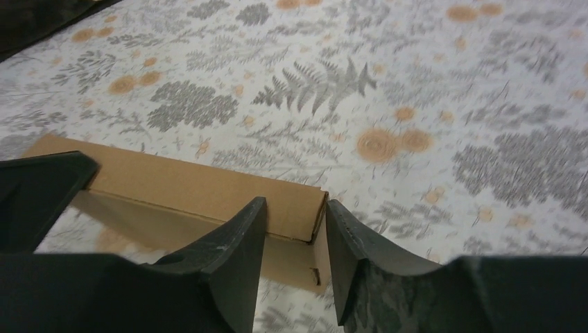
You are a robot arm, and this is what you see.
The range from the camera to the spot at (253, 304) is 11.3 cm.
In this image, the depth of the spot at (21, 216) is roughly 14.5 cm.
The vector from the spot at (494, 213) to the spot at (271, 214) has a length of 22.6 cm.
Between the spot at (552, 130) and the spot at (401, 62), the one that comes first in depth is the spot at (552, 130).
Relative to the camera, the spot at (197, 218) sits at a depth of 15.9 cm.
Looking through the camera, the spot at (494, 213) is about 27.1 cm away.
The estimated depth of the spot at (271, 214) from the camera is 15.3 cm.
